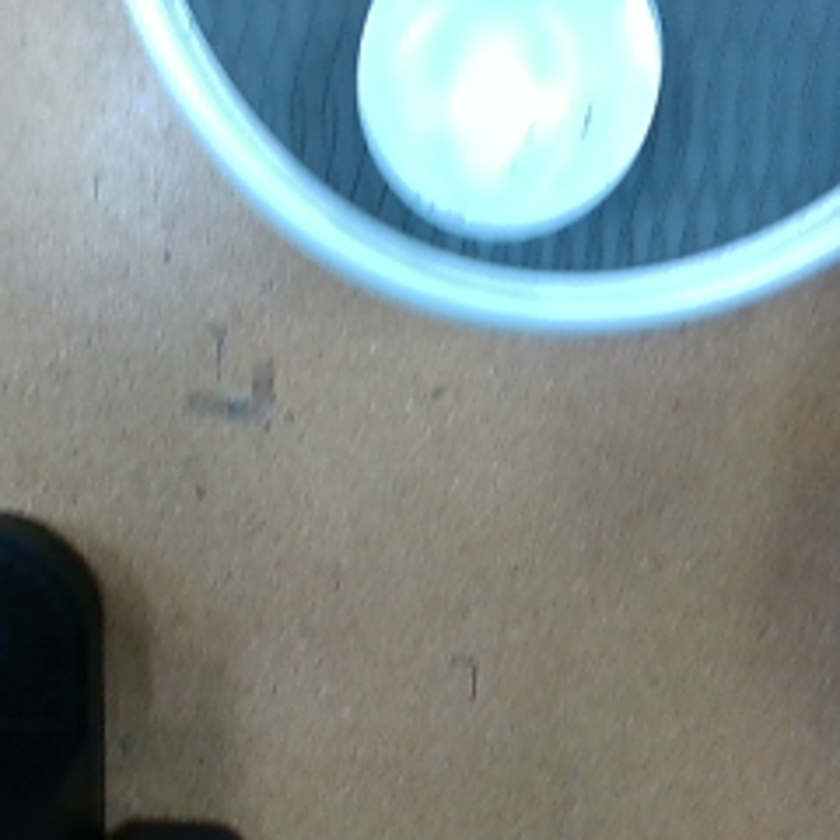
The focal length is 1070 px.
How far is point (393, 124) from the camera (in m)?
0.288
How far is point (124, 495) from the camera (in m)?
0.557
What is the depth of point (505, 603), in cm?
56.6
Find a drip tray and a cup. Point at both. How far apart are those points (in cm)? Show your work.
Drip tray: pixel (285, 113), depth ≈ 34.1 cm
Cup: pixel (509, 106), depth ≈ 32.3 cm
Offset in the image plane ≈ 6.9 cm
Depth offset = 34.1 - 32.3 = 1.8 cm
Straight-line distance = √(offset in the image plane² + depth offset²) = √(6.9² + 1.8²) = 7.1 cm
